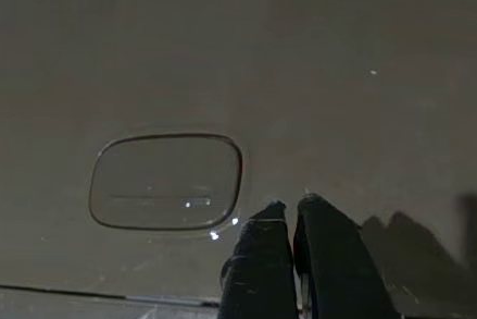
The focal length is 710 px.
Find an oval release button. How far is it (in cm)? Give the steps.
Position in the image: (165, 182)
Opposite edges: (165, 133), (165, 232)
Size in pixels = 232 - 133 = 99 px
Actual size ≈ 3.4 cm
Depth = focal length · actual size / size in pixels = 710 · 3.4 / 99 = 24.4 cm
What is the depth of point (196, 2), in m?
0.245
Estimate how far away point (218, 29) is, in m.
0.237
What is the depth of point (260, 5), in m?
0.231
